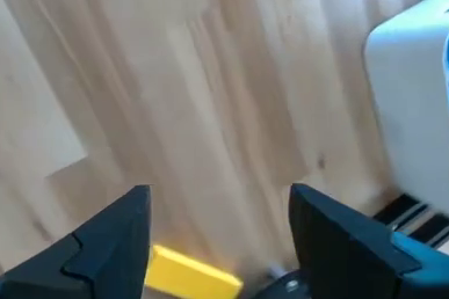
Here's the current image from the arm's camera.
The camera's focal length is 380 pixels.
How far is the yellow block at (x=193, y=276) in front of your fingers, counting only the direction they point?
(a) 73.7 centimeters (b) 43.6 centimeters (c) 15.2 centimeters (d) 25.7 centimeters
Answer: c
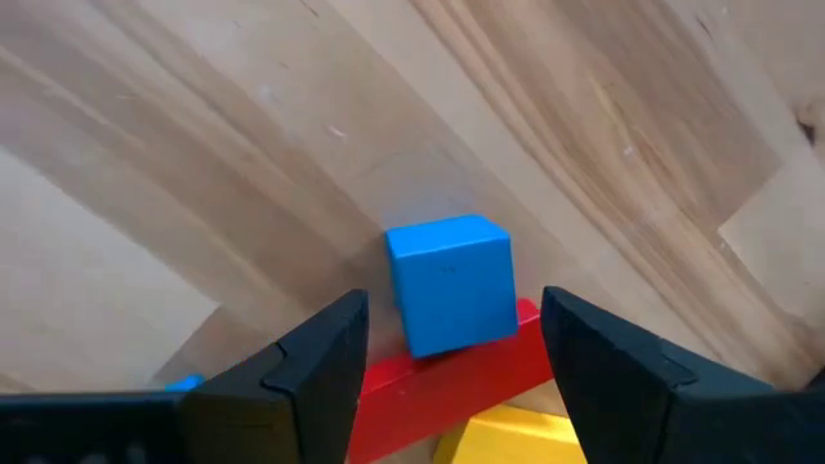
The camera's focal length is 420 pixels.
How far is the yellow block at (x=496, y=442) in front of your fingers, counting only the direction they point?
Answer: 1.2 centimeters
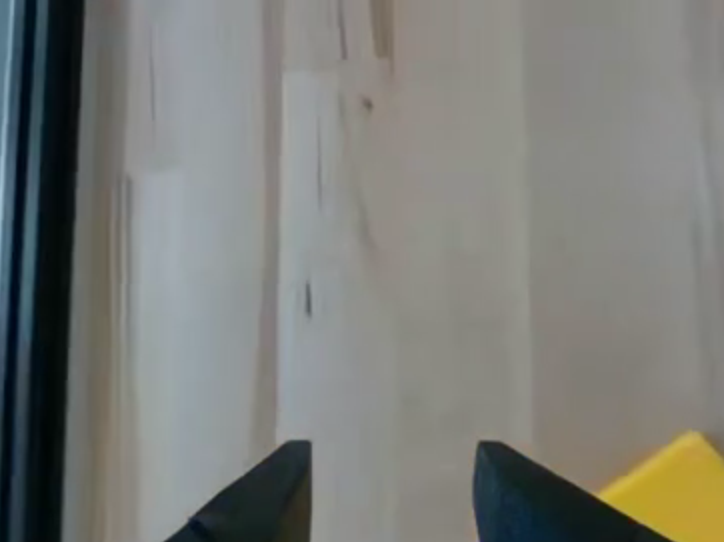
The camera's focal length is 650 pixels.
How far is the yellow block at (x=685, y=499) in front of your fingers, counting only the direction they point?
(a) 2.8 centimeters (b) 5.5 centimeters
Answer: b
